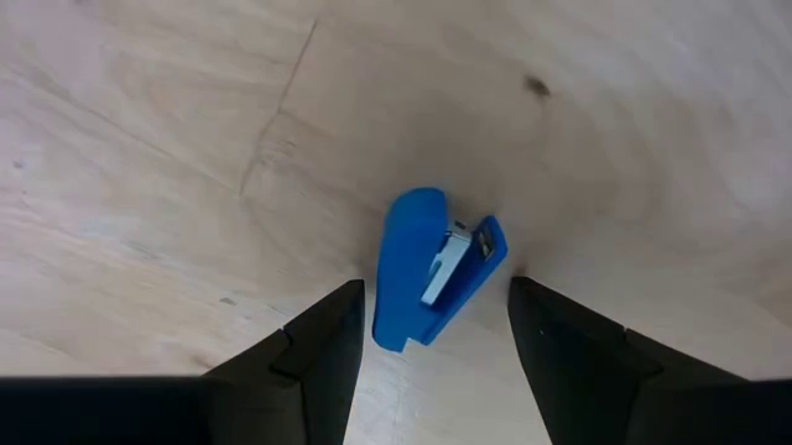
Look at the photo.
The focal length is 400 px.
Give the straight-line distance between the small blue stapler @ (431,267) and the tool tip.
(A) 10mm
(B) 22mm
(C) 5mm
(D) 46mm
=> (B)
